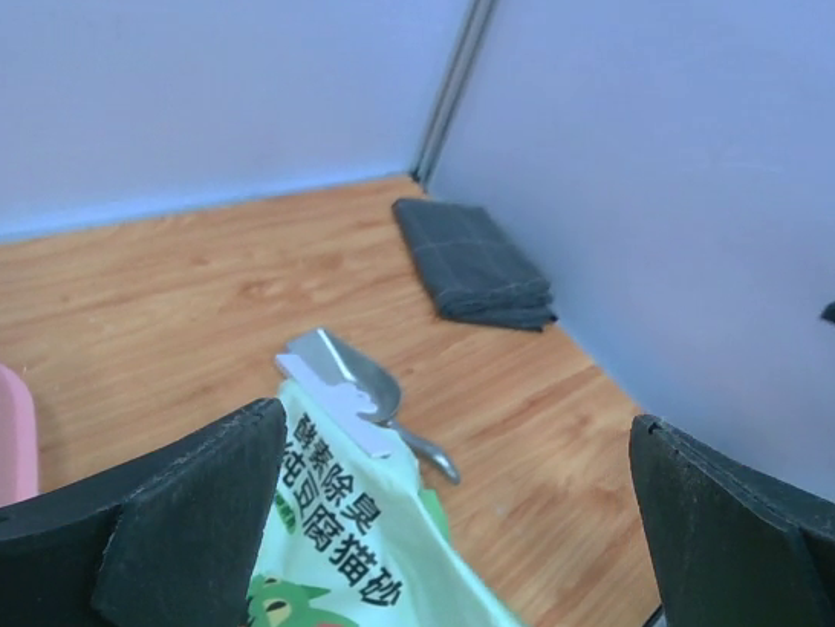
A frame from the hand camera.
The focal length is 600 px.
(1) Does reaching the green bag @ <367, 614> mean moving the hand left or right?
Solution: Left
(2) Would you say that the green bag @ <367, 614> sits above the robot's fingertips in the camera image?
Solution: No
